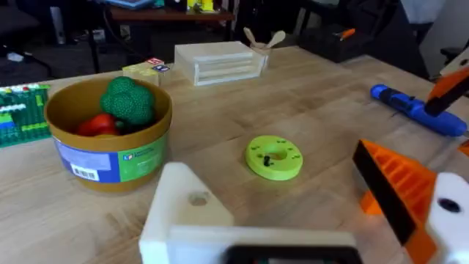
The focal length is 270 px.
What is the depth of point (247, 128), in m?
0.501
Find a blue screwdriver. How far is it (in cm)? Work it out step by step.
Pixel: (445, 124)
Endpoints: (414, 119), (422, 101)
Span in the image = √((422 − 414)² + (119 − 101)²) = 20 px
Real span ≈ 4.5 cm
Distance = focal length × real span ÷ span in the image = 270 × 4.5 ÷ 20 = 60.8 cm
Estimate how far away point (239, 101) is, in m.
0.580
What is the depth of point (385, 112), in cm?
63.5
